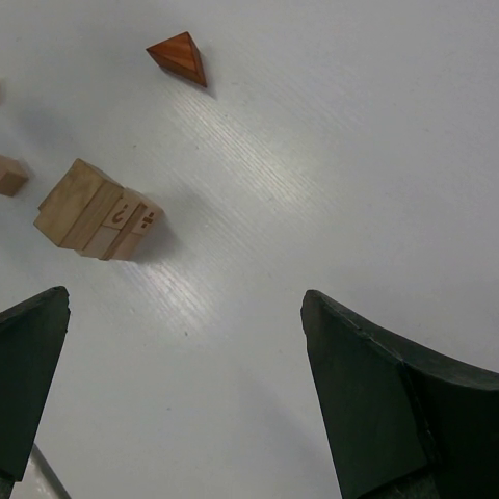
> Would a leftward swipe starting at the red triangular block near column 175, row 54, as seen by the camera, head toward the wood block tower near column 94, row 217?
Yes.
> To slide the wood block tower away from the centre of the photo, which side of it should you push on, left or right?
Right.
